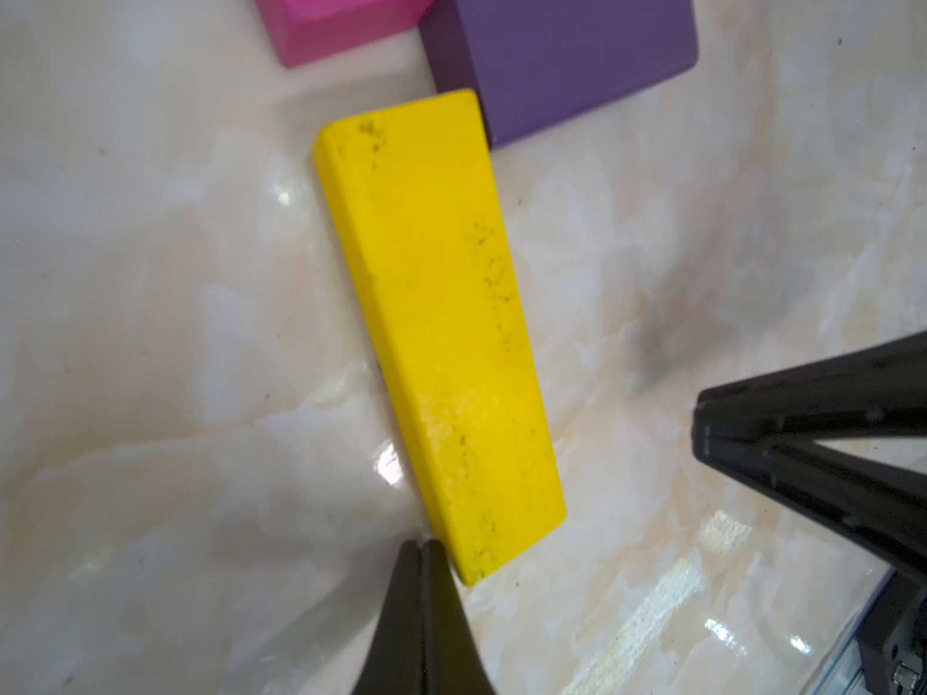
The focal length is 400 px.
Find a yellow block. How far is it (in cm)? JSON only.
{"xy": [403, 164], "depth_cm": 6.8}
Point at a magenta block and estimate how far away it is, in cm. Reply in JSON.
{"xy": [316, 23], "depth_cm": 6.3}
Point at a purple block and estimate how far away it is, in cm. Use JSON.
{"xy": [549, 53], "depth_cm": 7.9}
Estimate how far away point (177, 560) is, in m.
0.077
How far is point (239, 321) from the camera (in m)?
0.076
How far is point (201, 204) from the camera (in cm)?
7.1
